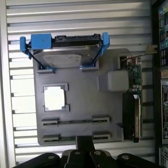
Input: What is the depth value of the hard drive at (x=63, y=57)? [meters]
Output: About 0.26 m
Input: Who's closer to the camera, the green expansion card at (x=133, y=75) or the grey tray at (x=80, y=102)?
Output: The green expansion card
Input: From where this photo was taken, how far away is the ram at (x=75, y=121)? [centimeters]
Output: About 36 cm
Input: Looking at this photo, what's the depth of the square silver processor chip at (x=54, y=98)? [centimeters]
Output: About 35 cm
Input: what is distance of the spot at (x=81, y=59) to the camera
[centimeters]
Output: About 29 cm
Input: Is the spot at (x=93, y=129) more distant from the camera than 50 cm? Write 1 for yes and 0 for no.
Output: 0
